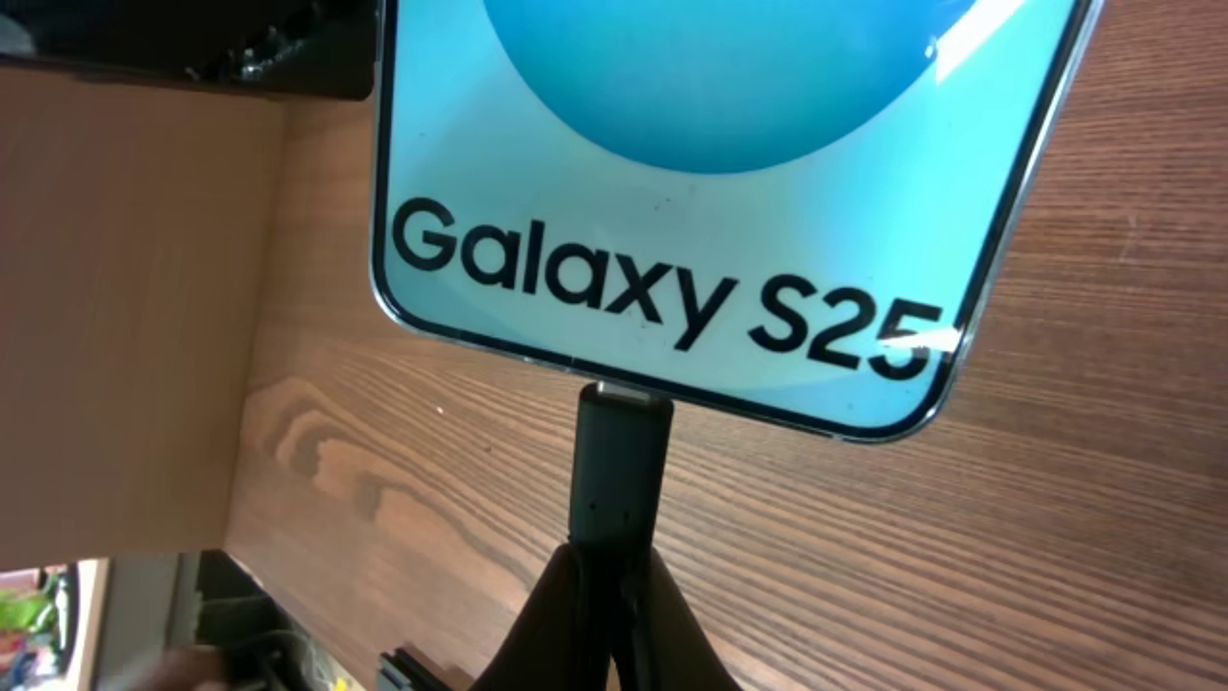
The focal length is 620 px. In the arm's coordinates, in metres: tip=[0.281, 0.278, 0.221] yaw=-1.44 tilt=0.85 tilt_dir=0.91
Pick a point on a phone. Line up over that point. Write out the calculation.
Phone: at (701, 183)
Spot straight below the gripper: (936, 484)
Error right in the picture: about 0.031 m (as if seen from straight overhead; perspective puts the point's pixel left of the landing spot)
Error up in the picture: about 0.046 m
Picture right, in the arm's axes = (cos(yaw), sin(yaw)) = (cos(-1.44), sin(-1.44)) = (0.130, -0.991)
Picture up, in the arm's axes = (-sin(yaw), cos(yaw)) = (0.991, 0.130)
Move = error right * picture right + error up * picture up = 0.031 * (0.130, -0.991) + 0.046 * (0.991, 0.130) = (0.050, -0.025) m
Goal = tip + move = (0.281, 0.278) + (0.050, -0.025) = (0.331, 0.253) m
Length of the move = sqrt(0.050^2 + (-0.025)^2) = 0.056 m
Lined up already (within 0.02 m)? 0.056 >= 0.02, so no
